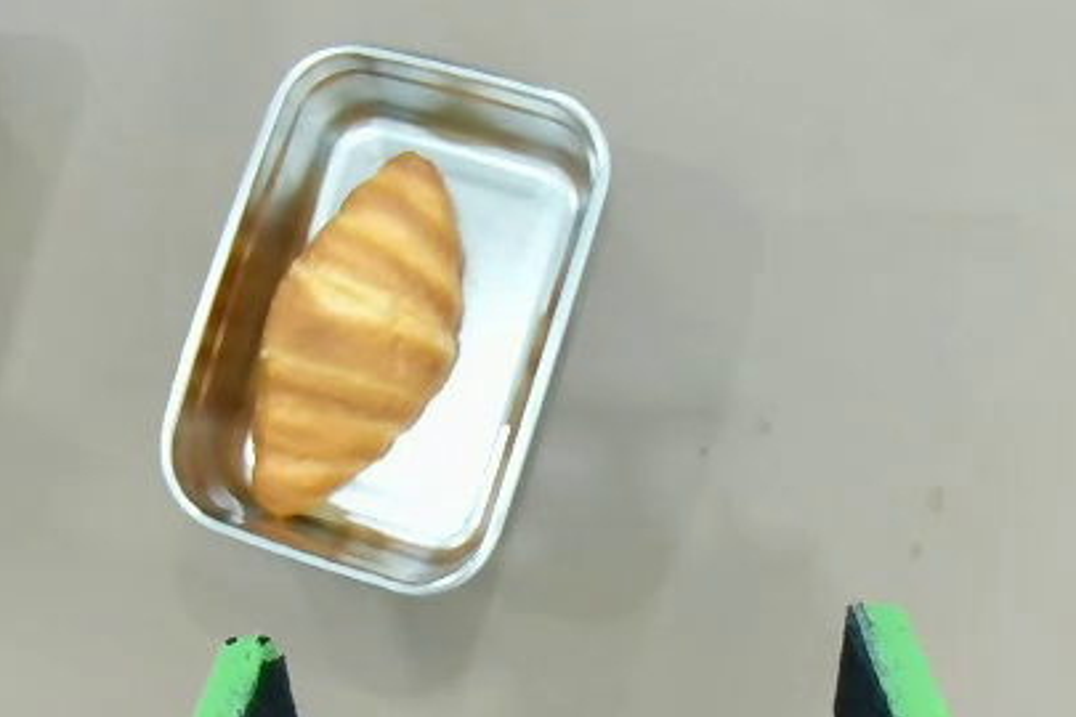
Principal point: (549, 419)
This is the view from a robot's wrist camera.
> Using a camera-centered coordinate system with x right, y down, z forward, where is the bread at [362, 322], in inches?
(-2.6, -1.4, 13.2)
